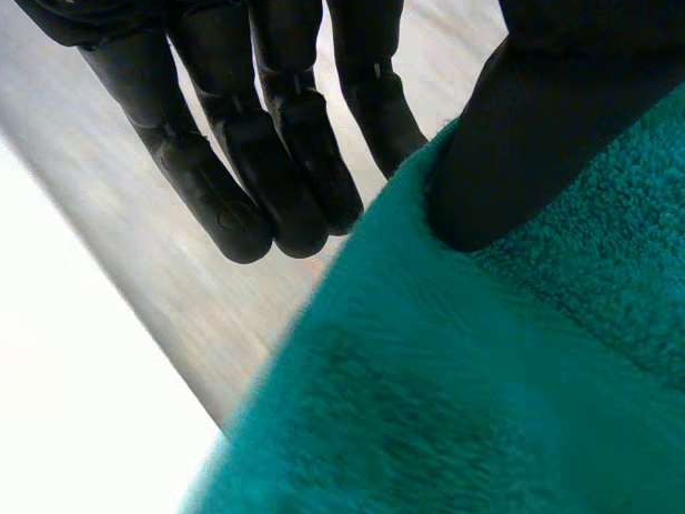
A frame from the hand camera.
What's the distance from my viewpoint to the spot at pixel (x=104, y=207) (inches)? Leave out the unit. 25
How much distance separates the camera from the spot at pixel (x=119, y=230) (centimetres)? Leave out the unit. 64
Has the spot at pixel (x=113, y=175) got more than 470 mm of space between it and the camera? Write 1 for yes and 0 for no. 1
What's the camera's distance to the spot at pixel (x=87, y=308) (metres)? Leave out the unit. 0.59
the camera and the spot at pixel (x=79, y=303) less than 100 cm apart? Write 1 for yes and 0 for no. 1
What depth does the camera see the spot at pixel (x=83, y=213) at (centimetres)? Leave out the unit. 66
